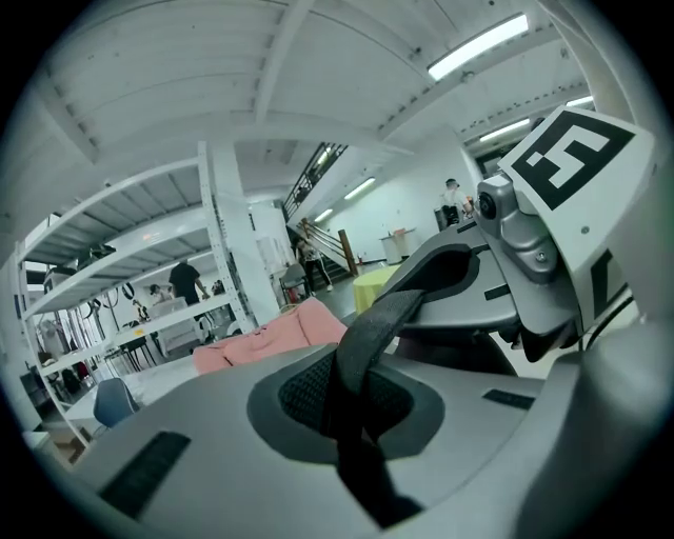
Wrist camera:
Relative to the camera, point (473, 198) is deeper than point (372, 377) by 2.36 m.
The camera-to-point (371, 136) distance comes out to 2.19 m.
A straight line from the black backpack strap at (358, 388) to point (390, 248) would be 4.36 m long.
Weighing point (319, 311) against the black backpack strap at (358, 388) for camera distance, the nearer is the black backpack strap at (358, 388).
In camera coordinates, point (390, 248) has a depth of 4.17 m.
